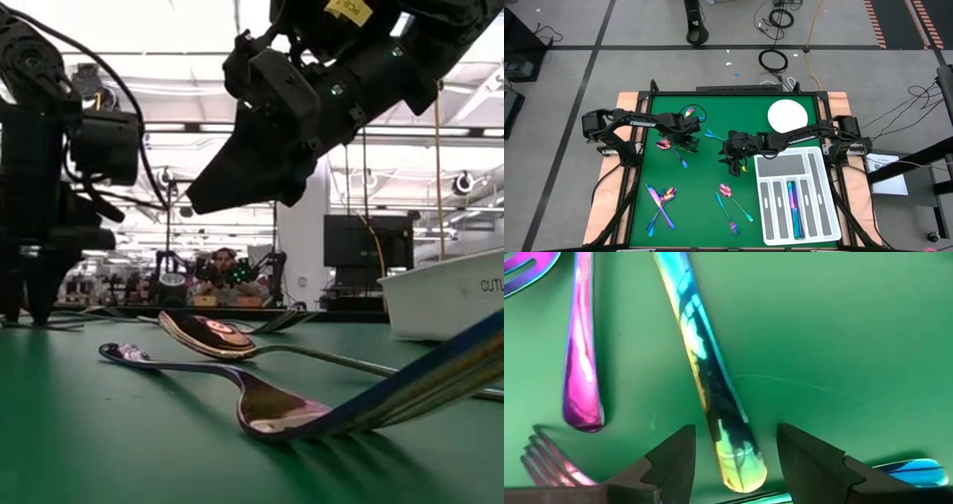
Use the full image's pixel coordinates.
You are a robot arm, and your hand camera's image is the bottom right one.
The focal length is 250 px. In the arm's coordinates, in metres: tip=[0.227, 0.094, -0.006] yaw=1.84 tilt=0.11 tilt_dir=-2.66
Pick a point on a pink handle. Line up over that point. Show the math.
Pink handle: pixel (582, 368)
Going straight down, the gripper lands at: (736, 436)
Gap right in the picture ≈ -0.066 m
Gap up in the picture ≈ 0.030 m
Picture right, in the arm's axes = (cos(yaw), sin(yaw)) = (cos(1.84), sin(1.84)) = (-0.266, 0.964)
Picture up, in the arm's axes = (-sin(yaw), cos(yaw)) = (-0.964, -0.266)
Move = gap right × picture right + gap up × picture up = -0.066 × (-0.266, 0.964) + 0.030 × (-0.964, -0.266) = (-0.011, -0.072) m
Goal = tip + move = (0.227, 0.094) + (-0.011, -0.072) = (0.216, 0.022) m
Distance to move = √((-0.011)² + (-0.072)²) = 0.073 m
Lined up before the move (within 0.02 m)? 0.073 ≥ 0.02, so no
